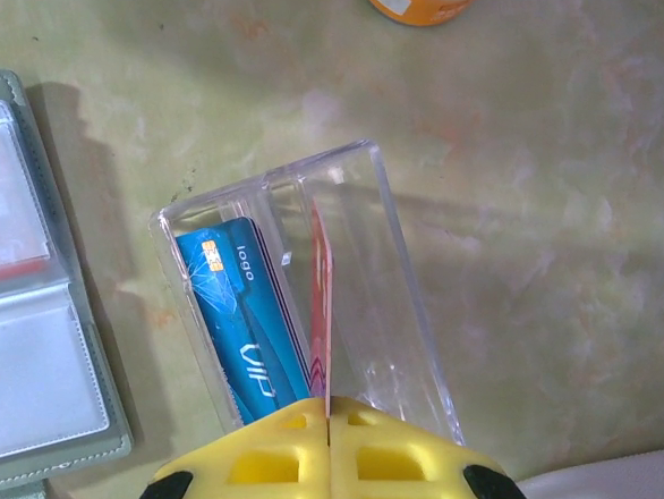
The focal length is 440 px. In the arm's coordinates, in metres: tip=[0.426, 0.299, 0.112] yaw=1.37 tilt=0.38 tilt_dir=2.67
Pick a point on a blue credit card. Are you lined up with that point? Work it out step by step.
Blue credit card: pixel (237, 326)
Spot straight below the gripper: (302, 317)
Offset right in the picture ~ -0.023 m
Offset up in the picture ~ 0.008 m (measured parallel to the ground, though from here the point appears below the landing spot)
Picture right, in the arm's axes = (cos(yaw), sin(yaw)) = (cos(1.37), sin(1.37)) = (0.199, 0.980)
Picture up, in the arm's axes = (-sin(yaw), cos(yaw)) = (-0.980, 0.199)
Move = offset right * picture right + offset up * picture up = -0.023 * (0.199, 0.980) + 0.008 * (-0.980, 0.199) = (-0.012, -0.021) m
New position = tip + move = (0.426, 0.299) + (-0.012, -0.021) = (0.414, 0.278) m
Distance to move = sqrt((-0.012)**2 + (-0.021)**2) = 0.024 m
Lined up (within 0.02 m)? 0.024 >= 0.02, so no
